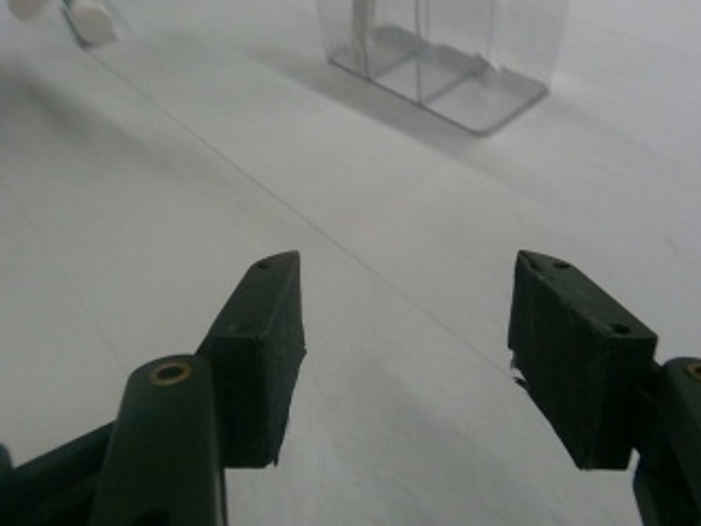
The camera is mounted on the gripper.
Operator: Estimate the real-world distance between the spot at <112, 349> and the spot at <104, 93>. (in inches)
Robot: 8.0 in
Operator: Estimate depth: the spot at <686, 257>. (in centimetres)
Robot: 17.4 cm
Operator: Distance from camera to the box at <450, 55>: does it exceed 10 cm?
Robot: yes
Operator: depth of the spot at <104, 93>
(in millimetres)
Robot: 309 mm
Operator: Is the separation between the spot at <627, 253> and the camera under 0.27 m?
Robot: yes
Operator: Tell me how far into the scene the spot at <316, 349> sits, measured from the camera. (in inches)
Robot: 6.7 in
